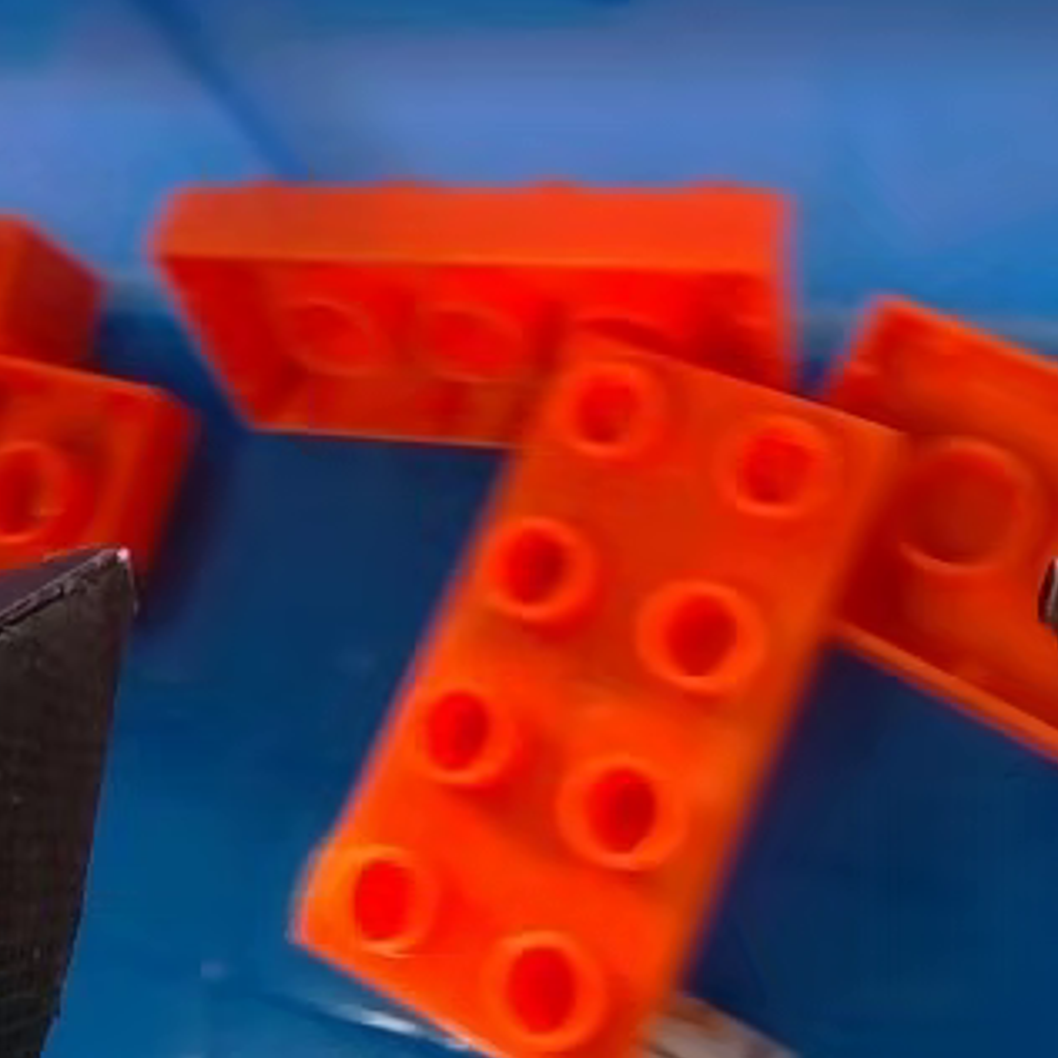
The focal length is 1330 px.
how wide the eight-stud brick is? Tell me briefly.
For the eight-stud brick, the width is 3.2 centimeters.
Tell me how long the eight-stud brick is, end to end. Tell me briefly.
In real life, the eight-stud brick is about 6.2 centimeters long.
